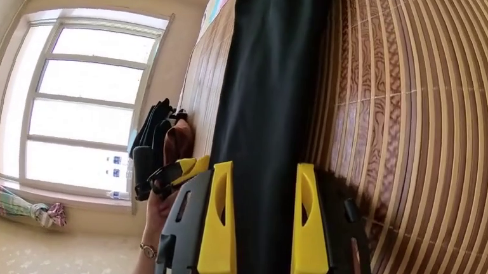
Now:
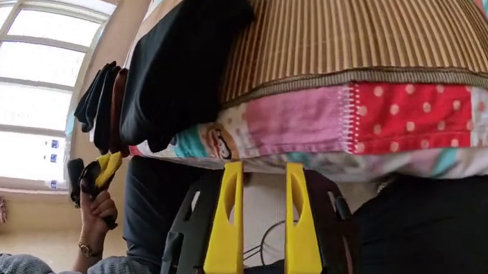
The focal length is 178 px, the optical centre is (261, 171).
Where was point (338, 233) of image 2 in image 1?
on the gripper
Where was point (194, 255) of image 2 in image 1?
on the gripper
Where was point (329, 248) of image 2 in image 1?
on the gripper
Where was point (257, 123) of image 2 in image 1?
out of view
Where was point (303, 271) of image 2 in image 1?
on the gripper
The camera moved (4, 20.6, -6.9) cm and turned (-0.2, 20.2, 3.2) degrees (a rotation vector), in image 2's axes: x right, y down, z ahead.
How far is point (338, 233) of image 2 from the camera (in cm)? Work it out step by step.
In image 1: it moves with the camera, so can't triangulate
Estimated depth ≈ 7.2 cm
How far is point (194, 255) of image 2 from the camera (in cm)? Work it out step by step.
In image 1: it moves with the camera, so can't triangulate
Estimated depth ≈ 6.5 cm
